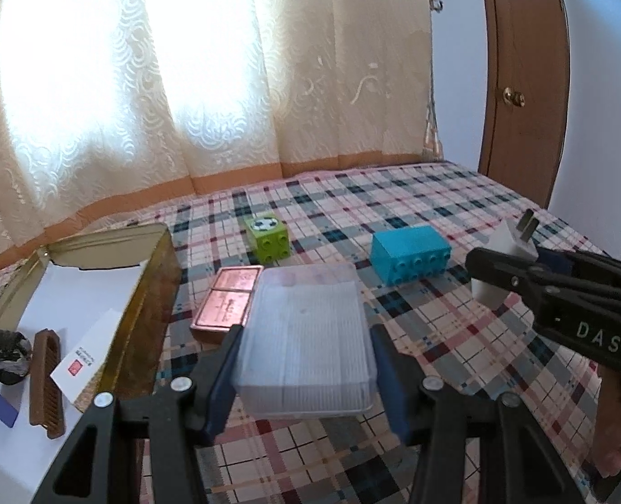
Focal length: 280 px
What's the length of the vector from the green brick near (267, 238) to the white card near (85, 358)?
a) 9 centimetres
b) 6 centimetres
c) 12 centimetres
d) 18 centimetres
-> d)
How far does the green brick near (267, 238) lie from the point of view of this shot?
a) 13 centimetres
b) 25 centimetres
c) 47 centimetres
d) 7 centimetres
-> b)
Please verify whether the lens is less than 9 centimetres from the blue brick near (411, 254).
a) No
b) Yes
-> a)
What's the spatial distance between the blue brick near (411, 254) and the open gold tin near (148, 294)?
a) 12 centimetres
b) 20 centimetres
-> b)
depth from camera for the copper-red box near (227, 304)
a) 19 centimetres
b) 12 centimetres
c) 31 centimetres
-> a)
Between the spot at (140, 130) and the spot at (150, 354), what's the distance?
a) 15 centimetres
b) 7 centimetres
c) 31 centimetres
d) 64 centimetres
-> c)
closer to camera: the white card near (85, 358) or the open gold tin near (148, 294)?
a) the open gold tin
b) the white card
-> b)
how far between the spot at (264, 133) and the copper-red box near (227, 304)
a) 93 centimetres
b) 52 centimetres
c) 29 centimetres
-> c)
